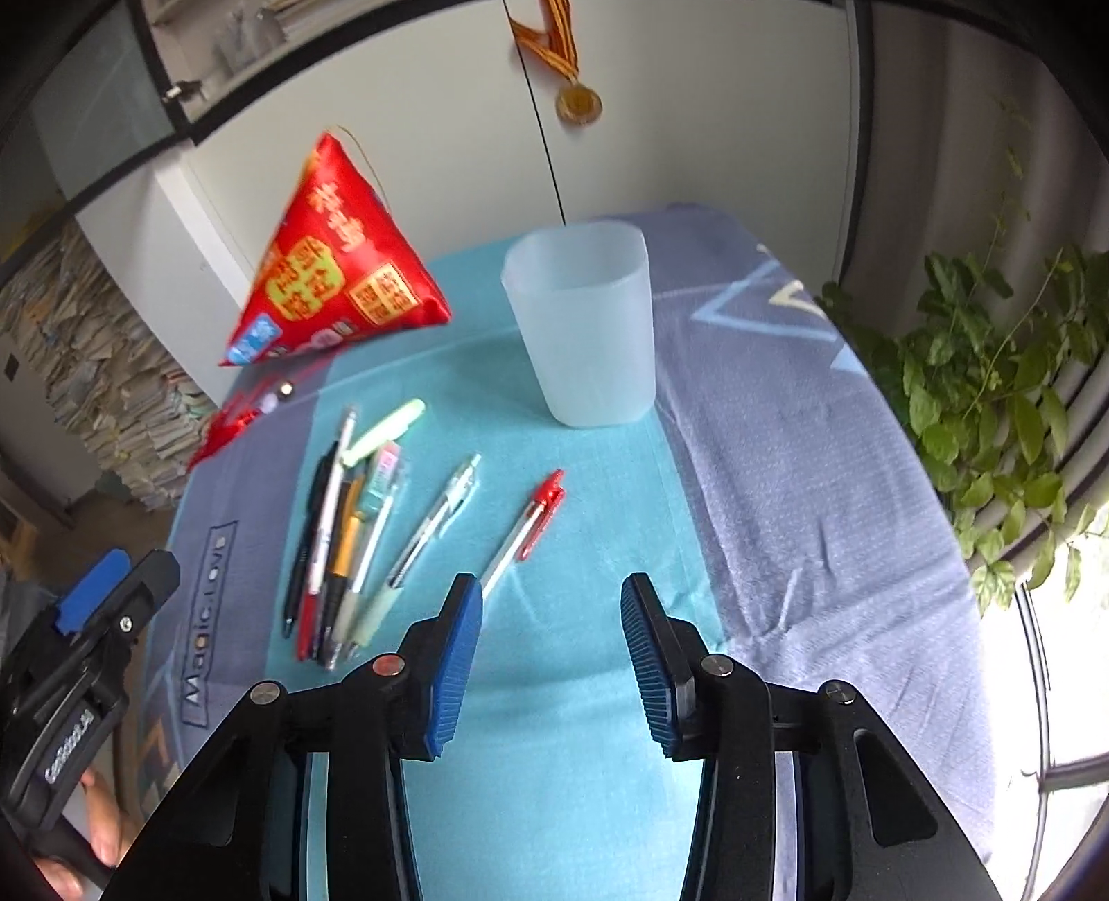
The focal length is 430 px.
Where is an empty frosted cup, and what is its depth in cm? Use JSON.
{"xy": [582, 325], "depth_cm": 17.9}
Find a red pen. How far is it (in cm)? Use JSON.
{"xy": [526, 517], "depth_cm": 21.5}
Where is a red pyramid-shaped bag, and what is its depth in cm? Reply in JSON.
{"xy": [333, 263], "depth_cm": 27.0}
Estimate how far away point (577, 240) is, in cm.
20.2
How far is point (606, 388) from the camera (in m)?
0.215
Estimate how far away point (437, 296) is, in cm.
32.1
